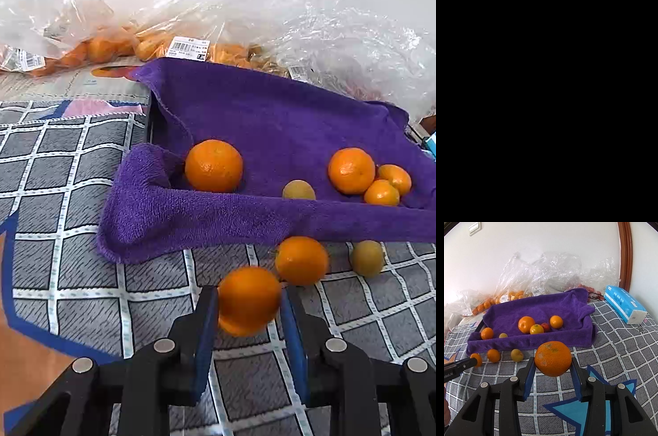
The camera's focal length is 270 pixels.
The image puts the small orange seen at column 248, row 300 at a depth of 11.5 cm.
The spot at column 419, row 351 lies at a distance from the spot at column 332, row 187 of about 16.2 cm.
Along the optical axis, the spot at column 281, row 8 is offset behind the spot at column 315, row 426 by 20.1 cm.
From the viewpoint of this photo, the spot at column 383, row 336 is 15.2 cm away.
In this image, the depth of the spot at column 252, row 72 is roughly 28.2 cm.
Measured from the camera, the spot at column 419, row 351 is 14.4 cm away.
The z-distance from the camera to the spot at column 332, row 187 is 23.1 cm.
